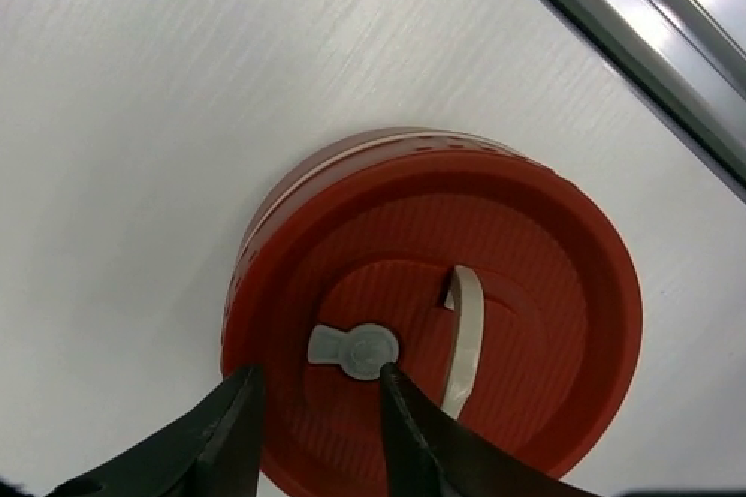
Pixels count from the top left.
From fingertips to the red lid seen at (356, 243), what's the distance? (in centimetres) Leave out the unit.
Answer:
4
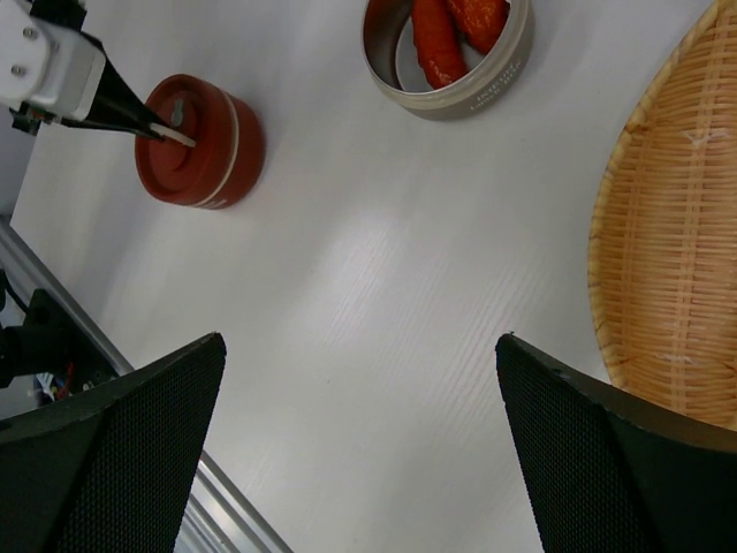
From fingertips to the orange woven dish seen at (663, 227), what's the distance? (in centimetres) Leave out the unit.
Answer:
22
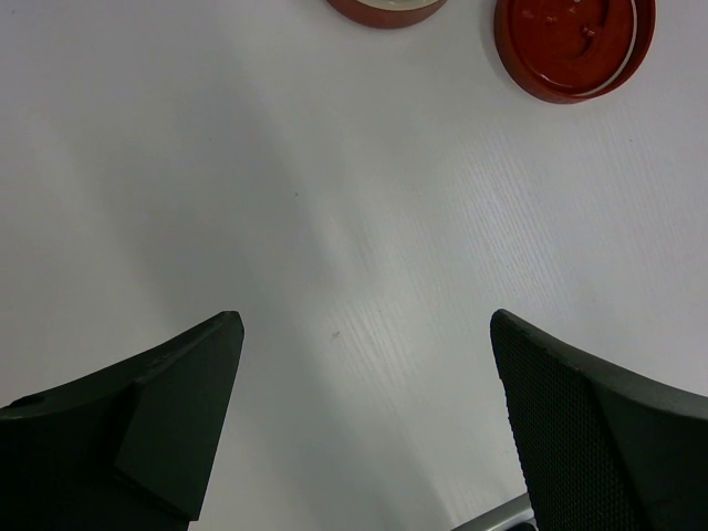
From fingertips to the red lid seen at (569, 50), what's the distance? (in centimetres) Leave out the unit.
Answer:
29
